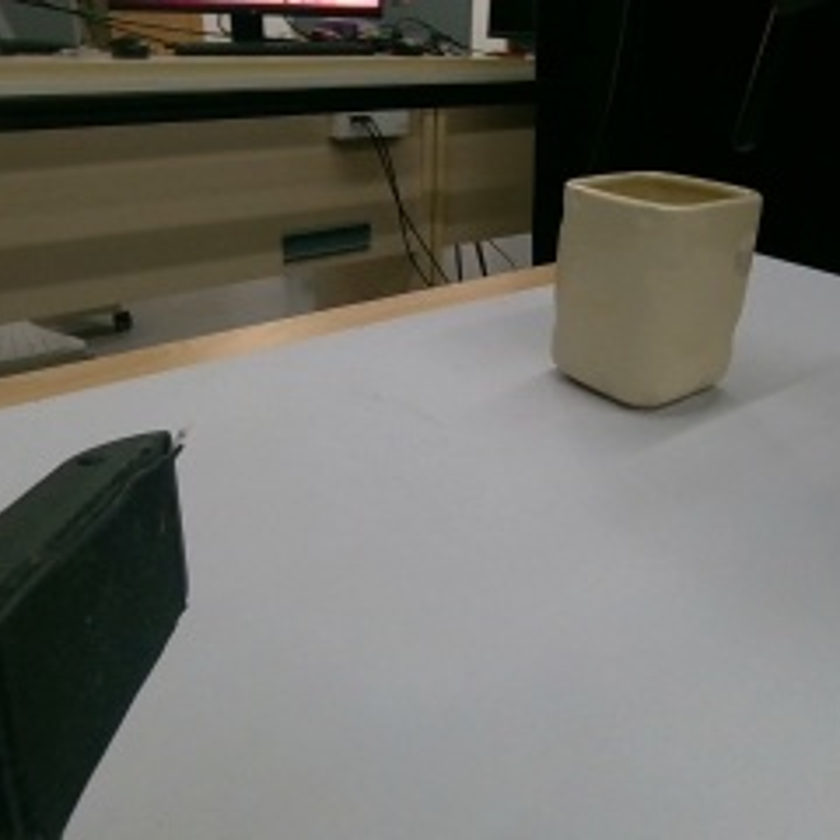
The estimated width of the cup is 96 millimetres.
From the viewpoint of this photo, the cup is 355 millimetres away.
